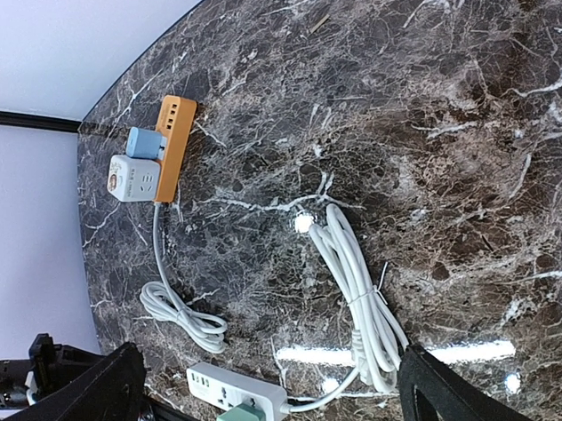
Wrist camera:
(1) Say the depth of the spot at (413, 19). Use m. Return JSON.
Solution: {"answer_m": 0.244}
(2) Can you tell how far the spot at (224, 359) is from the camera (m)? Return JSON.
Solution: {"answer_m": 0.389}
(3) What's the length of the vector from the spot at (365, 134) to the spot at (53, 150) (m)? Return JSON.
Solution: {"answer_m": 0.859}
